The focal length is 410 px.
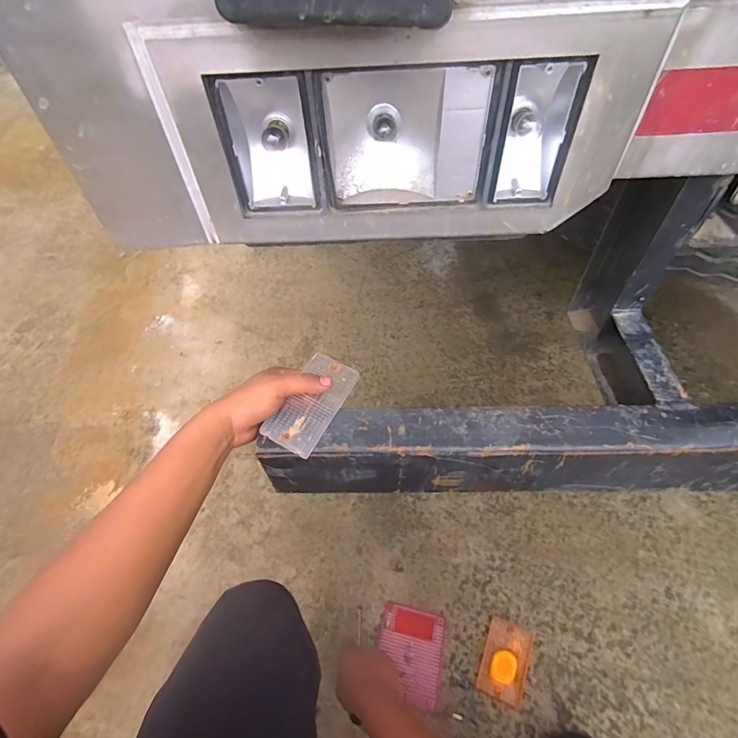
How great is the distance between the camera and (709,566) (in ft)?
2.636

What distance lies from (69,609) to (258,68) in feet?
1.447

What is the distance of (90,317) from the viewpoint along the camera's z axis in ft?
4.346

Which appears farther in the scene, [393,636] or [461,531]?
[461,531]

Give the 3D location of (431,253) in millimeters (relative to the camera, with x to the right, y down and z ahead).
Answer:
(217, -403, 1425)

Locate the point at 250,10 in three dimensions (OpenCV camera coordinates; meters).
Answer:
(-0.075, -0.226, 0.257)

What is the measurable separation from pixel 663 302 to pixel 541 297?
0.340 m

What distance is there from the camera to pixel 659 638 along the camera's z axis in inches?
29.10

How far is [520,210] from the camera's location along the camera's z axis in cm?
41.1

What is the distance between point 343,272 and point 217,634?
3.642ft

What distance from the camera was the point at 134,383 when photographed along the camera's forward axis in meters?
1.155

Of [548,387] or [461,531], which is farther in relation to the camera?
[548,387]

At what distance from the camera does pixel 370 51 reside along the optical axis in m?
0.314

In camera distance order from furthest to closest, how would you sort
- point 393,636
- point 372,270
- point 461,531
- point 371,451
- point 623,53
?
point 372,270 → point 461,531 → point 393,636 → point 371,451 → point 623,53

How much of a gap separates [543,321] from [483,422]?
87.8cm

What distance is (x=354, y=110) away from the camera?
0.384 meters

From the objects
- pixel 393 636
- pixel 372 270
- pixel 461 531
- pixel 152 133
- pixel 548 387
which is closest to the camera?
pixel 152 133

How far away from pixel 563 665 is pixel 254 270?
1.339 m

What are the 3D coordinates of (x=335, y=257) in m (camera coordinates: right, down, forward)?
(-0.117, -0.391, 1.432)

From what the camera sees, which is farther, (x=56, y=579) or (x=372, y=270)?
(x=372, y=270)

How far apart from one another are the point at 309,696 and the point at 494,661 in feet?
1.306

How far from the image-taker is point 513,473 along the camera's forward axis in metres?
0.485

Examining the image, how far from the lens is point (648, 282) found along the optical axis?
0.520 meters
